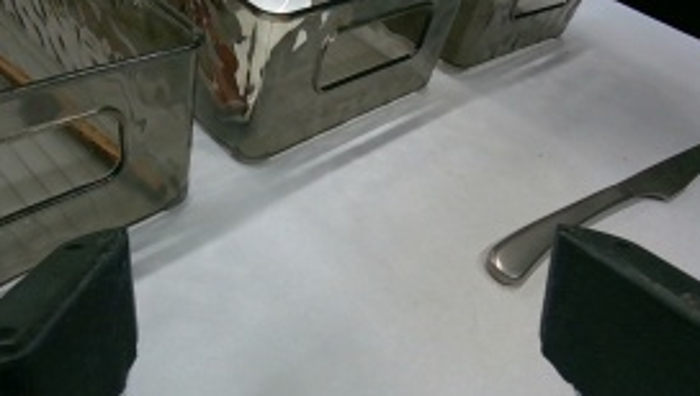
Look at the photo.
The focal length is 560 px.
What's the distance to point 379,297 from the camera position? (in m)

0.227 m

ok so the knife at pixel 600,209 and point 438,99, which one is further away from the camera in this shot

point 438,99

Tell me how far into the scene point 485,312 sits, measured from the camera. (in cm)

23.5 cm

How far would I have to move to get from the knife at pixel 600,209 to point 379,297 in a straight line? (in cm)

14.4 cm

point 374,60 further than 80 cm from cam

nope

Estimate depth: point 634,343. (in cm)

8.1 cm

